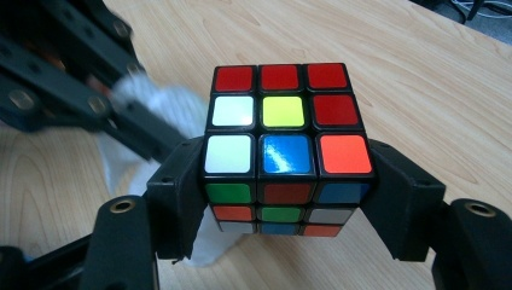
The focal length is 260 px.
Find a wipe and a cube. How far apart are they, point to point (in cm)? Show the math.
Wipe: pixel (184, 108), depth ≈ 11.2 cm
Cube: pixel (284, 139), depth ≈ 7.7 cm
Offset in the image plane ≈ 4.1 cm
Depth offset = 11.2 − 7.7 = 3.5 cm
Total distance = √(offset in the image plane² + depth offset²) = √(4.1² + 3.5²) = 5.4 cm
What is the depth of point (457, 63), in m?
0.273
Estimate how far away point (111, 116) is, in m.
0.105
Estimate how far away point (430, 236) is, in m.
0.065
